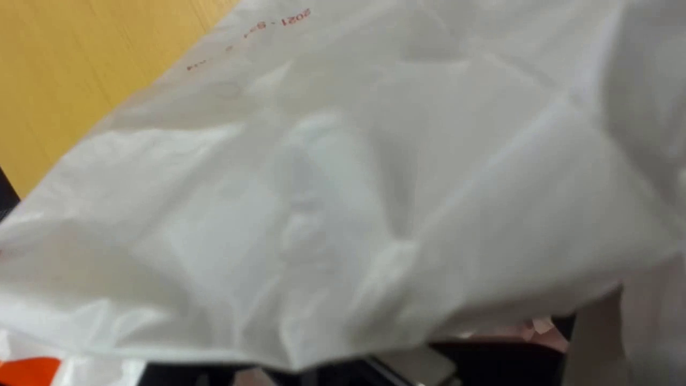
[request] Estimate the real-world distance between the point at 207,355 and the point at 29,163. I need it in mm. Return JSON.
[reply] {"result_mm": 450}
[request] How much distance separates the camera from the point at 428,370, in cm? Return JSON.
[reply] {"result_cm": 7.1}
